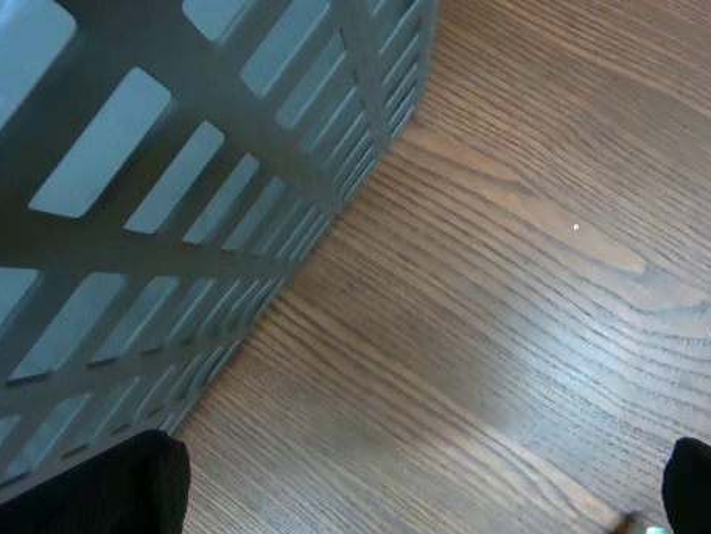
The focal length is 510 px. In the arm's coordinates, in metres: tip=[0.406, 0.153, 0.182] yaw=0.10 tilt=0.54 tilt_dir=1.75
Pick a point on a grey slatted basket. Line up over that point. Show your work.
Grey slatted basket: at (157, 133)
Where the gripper would land: (434, 370)
Offset right in the picture: about -0.053 m
Offset up in the picture: about 0.064 m
Picture right, in the arm's axes = (cos(yaw), sin(yaw)) = (cos(0.10), sin(0.10)) = (0.995, 0.100)
Picture up, in the arm's axes = (-sin(yaw), cos(yaw)) = (-0.100, 0.995)
Move = offset right * picture right + offset up * picture up = -0.053 * (0.995, 0.100) + 0.064 * (-0.100, 0.995) = (-0.059, 0.058) m
Goal = tip + move = (0.406, 0.153) + (-0.059, 0.058) = (0.347, 0.211) m
Distance to move = sqrt((-0.059)^2 + 0.058^2) = 0.083 m
Lined up already (within 0.02 m)? 0.083 >= 0.02, so no
